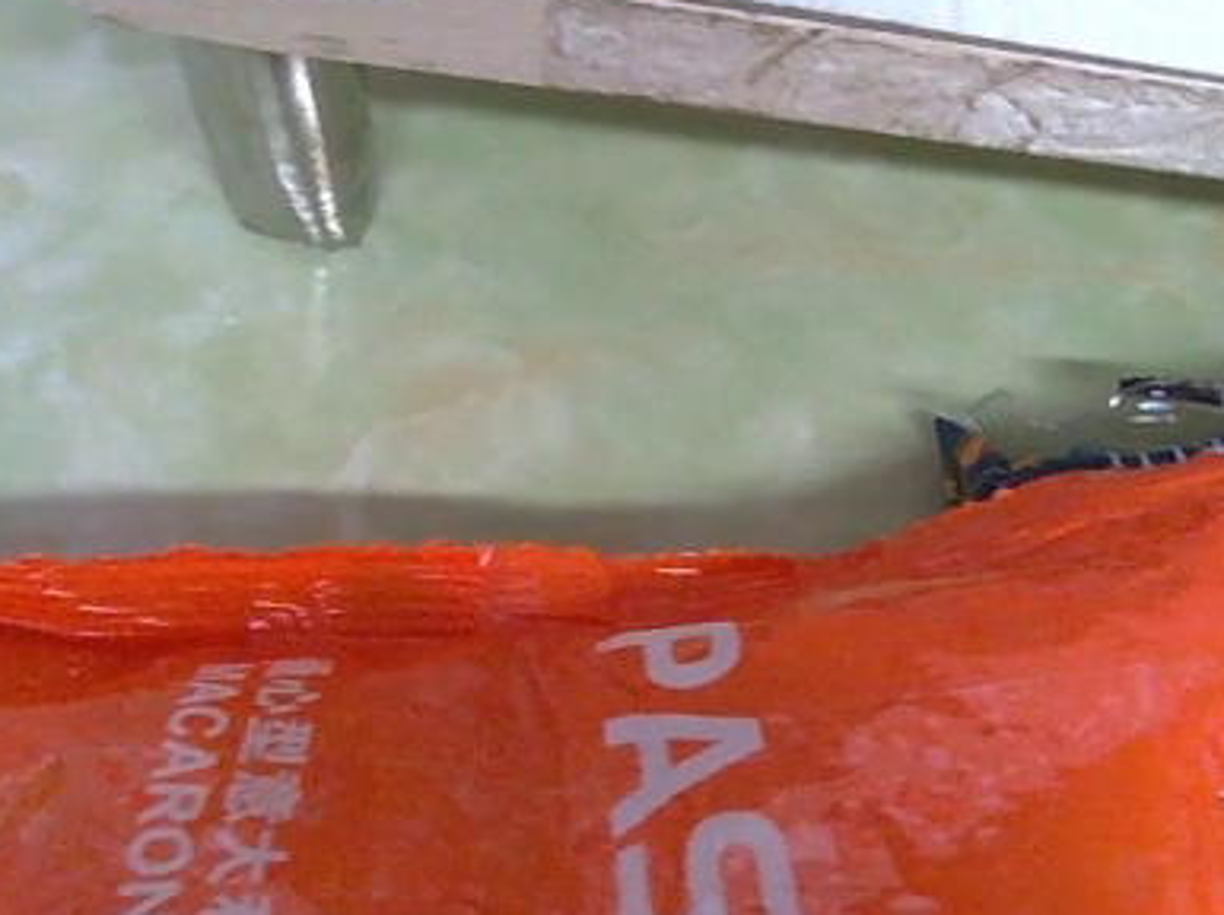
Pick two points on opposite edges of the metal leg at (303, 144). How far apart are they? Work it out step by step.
Physical span ≈ 2.2 cm
Endpoints: (208, 144), (370, 144)
Span in pixels = 370 - 208 = 162 px
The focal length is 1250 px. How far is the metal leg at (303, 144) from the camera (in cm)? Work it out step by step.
Depth = focal length × physical span / span in pixels = 1250 × 2.2 / 162 = 17.0 cm
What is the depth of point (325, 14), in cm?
13.4
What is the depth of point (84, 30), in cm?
19.1
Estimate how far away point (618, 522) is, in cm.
17.9
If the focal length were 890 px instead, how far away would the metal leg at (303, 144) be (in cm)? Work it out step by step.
Depth = focal length × physical span / span in pixels = 890 × 2.2 / 162 = 12.1 cm
